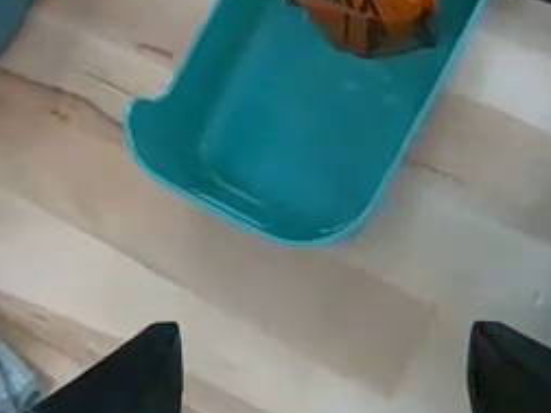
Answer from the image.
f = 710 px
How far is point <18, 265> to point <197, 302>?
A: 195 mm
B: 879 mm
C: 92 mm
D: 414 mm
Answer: C
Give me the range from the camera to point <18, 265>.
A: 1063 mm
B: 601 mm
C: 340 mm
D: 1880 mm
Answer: C
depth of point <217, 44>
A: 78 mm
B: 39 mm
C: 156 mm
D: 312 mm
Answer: D
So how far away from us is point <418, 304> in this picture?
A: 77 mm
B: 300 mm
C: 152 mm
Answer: B
